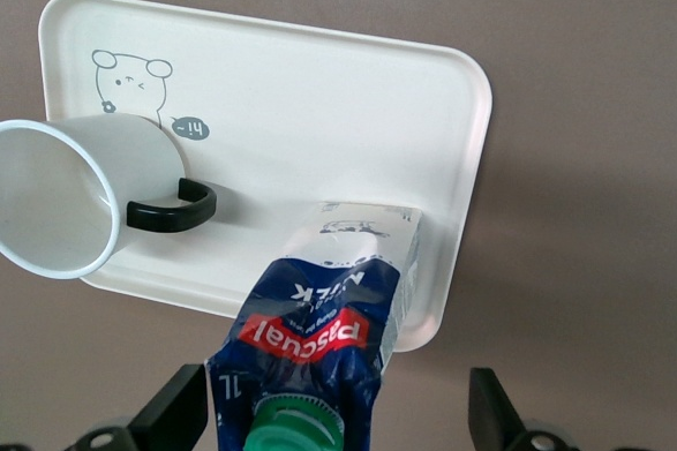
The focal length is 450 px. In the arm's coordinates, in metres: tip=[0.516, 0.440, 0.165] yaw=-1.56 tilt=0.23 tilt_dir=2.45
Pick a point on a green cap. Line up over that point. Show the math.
Green cap: at (293, 445)
Going straight down, the gripper lands at: (342, 378)
Error right in the picture: about -0.010 m
Error up in the picture: about -0.004 m
Picture right, in the arm's axes = (cos(yaw), sin(yaw)) = (cos(-1.56), sin(-1.56)) = (0.011, -1.000)
Picture up, in the arm's axes = (-sin(yaw), cos(yaw)) = (1.000, 0.011)
Move = error right * picture right + error up * picture up = -0.010 * (0.011, -1.000) + (-0.004) * (1.000, 0.011) = (-0.004, 0.010) m
Target = tip + move = (0.516, 0.440) + (-0.004, 0.010) = (0.512, 0.450) m
Length of the move = sqrt((-0.004)^2 + 0.010^2) = 0.011 m
Lined up to begin with (within 0.02 m)? 0.011 < 0.02, so yes
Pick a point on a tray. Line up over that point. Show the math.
Tray: at (293, 117)
Going straight down, the gripper lands at: (342, 378)
Error right in the picture: about -0.064 m
Error up in the picture: about 0.083 m
Picture right, in the arm's axes = (cos(yaw), sin(yaw)) = (cos(-1.56), sin(-1.56)) = (0.011, -1.000)
Picture up, in the arm's axes = (-sin(yaw), cos(yaw)) = (1.000, 0.011)
Move = error right * picture right + error up * picture up = -0.064 * (0.011, -1.000) + 0.083 * (1.000, 0.011) = (0.082, 0.065) m
Target = tip + move = (0.516, 0.440) + (0.082, 0.065) = (0.598, 0.505) m
Length of the move = sqrt(0.082^2 + 0.065^2) = 0.105 m
Lined up to begin with (within 0.02 m)? 0.105 >= 0.02, so no
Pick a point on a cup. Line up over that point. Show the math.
Cup: at (83, 179)
Going straight down, the gripper lands at: (342, 378)
Error right in the picture: about -0.221 m
Error up in the picture: about 0.040 m
Picture right, in the arm's axes = (cos(yaw), sin(yaw)) = (cos(-1.56), sin(-1.56)) = (0.011, -1.000)
Picture up, in the arm's axes = (-sin(yaw), cos(yaw)) = (1.000, 0.011)
Move = error right * picture right + error up * picture up = -0.221 * (0.011, -1.000) + 0.040 * (1.000, 0.011) = (0.038, 0.221) m
Target = tip + move = (0.516, 0.440) + (0.038, 0.221) = (0.554, 0.661) m
Length of the move = sqrt(0.038^2 + 0.221^2) = 0.224 m
Lined up to begin with (within 0.02 m)? 0.224 >= 0.02, so no
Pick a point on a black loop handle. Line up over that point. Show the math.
Black loop handle: at (144, 217)
Going straight down, the gripper lands at: (342, 378)
Error right in the picture: about -0.132 m
Error up in the picture: about 0.032 m
Picture right, in the arm's axes = (cos(yaw), sin(yaw)) = (cos(-1.56), sin(-1.56)) = (0.011, -1.000)
Picture up, in the arm's axes = (-sin(yaw), cos(yaw)) = (1.000, 0.011)
Move = error right * picture right + error up * picture up = -0.132 * (0.011, -1.000) + 0.032 * (1.000, 0.011) = (0.031, 0.132) m
Target = tip + move = (0.516, 0.440) + (0.031, 0.132) = (0.547, 0.572) m
Length of the move = sqrt(0.031^2 + 0.132^2) = 0.136 m
Lined up to begin with (within 0.02 m)? 0.136 >= 0.02, so no
